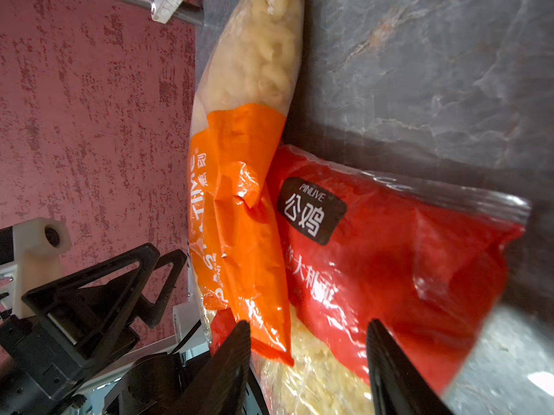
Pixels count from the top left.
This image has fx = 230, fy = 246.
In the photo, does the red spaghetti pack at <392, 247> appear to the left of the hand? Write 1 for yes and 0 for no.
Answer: 0
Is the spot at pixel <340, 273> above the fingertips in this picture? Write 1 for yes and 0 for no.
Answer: 1
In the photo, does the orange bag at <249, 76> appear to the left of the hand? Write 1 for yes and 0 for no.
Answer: 1
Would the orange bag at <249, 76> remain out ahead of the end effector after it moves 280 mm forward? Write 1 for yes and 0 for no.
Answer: 0
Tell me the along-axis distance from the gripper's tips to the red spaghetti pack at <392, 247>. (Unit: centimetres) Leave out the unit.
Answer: 1.9
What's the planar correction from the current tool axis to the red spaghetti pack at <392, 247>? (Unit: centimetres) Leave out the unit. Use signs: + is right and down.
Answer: 3.9, -2.6
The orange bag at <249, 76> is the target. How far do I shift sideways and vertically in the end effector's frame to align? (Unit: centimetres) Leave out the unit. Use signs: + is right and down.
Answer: -3.4, -8.7
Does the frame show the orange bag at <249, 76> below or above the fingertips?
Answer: above
